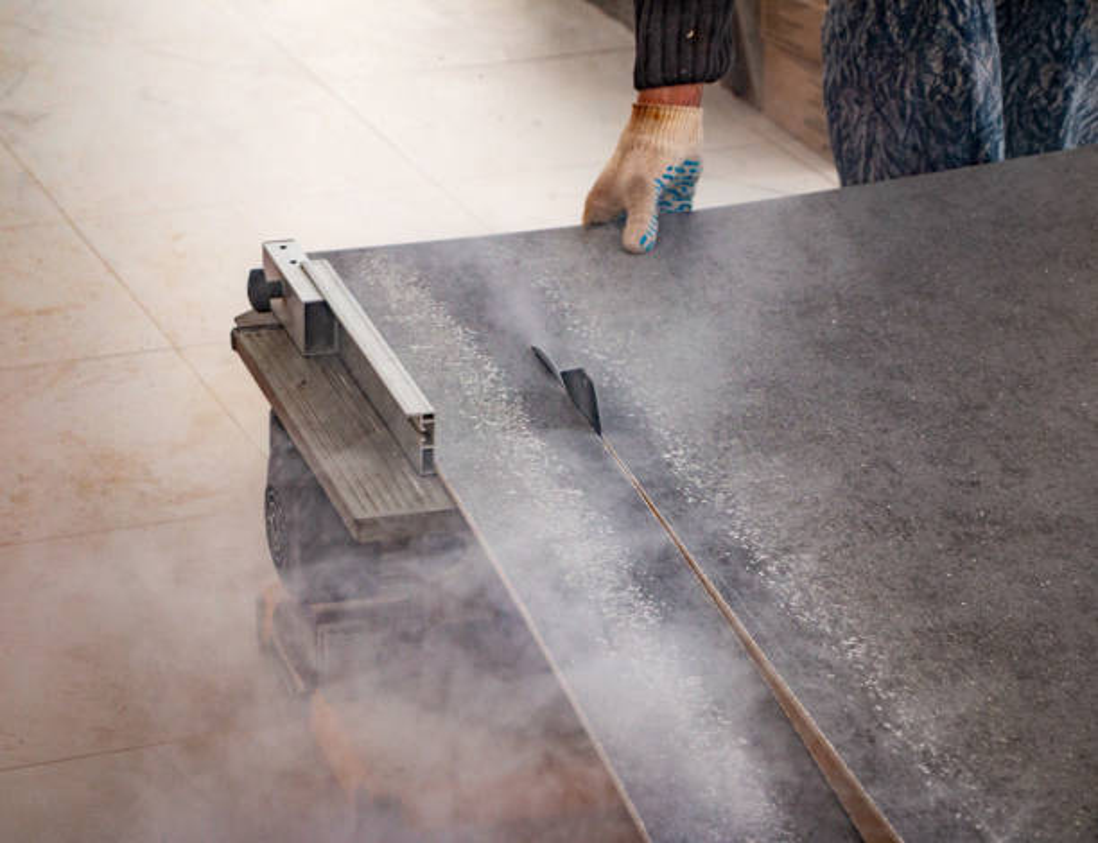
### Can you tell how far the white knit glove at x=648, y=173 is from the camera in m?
about 2.21m

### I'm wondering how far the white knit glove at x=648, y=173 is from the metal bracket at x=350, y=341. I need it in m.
about 0.41m

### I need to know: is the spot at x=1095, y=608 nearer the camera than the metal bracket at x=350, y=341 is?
yes

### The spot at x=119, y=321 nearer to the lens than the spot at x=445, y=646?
no

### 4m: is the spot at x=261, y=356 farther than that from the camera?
no

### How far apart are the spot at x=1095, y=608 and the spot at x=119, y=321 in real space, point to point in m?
about 1.89m

